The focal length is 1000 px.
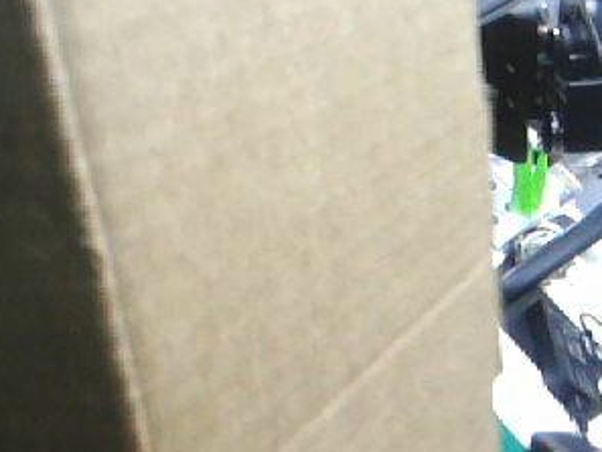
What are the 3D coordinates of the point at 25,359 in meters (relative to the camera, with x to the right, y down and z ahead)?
(-0.029, 0.014, 0.102)

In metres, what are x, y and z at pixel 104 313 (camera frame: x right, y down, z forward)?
(-0.020, 0.009, 0.099)

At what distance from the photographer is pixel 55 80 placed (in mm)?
93

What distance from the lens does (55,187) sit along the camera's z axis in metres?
0.10

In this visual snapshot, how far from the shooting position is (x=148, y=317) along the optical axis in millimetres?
105

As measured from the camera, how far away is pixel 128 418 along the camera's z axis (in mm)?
102

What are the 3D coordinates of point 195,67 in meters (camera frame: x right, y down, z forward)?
(-0.012, -0.018, 0.112)

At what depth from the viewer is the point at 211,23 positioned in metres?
0.12

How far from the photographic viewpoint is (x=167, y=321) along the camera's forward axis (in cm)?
10.8

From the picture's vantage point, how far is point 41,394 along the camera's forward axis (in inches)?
4.05

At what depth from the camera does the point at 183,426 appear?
111 millimetres

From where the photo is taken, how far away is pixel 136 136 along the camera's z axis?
0.10 meters
